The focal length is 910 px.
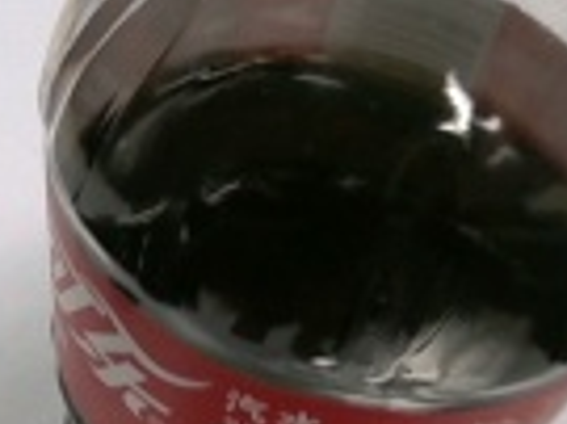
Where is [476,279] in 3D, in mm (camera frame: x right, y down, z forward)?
(16, 6, 79)

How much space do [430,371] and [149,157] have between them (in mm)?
31

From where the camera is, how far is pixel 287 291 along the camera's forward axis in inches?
3.02

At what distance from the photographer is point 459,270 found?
0.260 ft

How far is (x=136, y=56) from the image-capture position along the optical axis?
85mm

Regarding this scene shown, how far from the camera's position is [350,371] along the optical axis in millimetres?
75

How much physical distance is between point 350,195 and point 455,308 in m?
0.01

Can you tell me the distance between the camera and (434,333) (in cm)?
7.7

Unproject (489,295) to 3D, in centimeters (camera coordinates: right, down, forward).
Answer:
(1.7, 0.7, 7.9)

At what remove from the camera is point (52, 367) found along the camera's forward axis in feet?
0.58

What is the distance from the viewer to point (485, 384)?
77 millimetres

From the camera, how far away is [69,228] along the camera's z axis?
0.08m

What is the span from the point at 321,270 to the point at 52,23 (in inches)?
7.32

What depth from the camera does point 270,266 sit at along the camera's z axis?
7.7 centimetres

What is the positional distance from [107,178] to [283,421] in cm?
2.6

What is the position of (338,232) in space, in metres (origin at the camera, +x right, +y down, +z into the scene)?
(0.005, 0.002, 0.079)
